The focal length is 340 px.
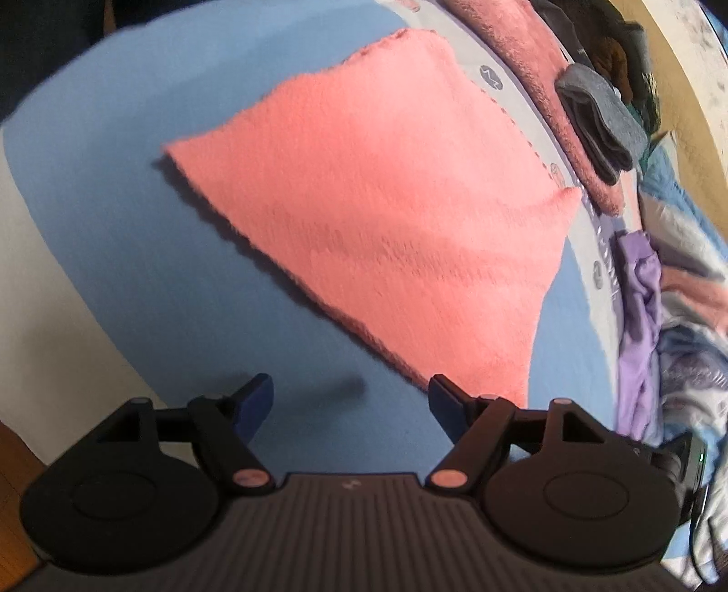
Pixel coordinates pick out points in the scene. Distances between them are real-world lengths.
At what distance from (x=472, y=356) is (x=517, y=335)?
65 millimetres

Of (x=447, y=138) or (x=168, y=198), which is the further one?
(x=447, y=138)

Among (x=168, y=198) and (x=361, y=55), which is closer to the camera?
(x=168, y=198)

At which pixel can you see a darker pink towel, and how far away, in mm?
[537, 73], 368 mm

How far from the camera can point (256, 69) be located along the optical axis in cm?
19.8

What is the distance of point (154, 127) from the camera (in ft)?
0.533

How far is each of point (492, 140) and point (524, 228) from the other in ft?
0.322

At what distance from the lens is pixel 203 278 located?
0.565ft

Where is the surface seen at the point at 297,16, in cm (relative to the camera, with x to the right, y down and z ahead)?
(-4.9, -24.9, 22.1)

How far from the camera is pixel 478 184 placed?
0.921ft

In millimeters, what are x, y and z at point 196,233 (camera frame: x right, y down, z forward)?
(-88, -35, 172)

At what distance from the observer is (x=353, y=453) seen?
0.201 metres

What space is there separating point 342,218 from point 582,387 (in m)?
0.374

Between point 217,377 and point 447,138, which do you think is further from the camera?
point 447,138

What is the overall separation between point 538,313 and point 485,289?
0.089m

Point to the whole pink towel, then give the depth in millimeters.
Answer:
(382, 219), 223 millimeters

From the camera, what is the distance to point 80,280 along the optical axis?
139 mm

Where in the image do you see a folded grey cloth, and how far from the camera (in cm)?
(601, 123), 37.9 cm

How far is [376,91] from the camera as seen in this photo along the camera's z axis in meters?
0.239

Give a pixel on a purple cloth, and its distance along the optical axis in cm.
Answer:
(637, 319), 48.4 cm

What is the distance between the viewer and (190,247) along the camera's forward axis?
17.0 cm
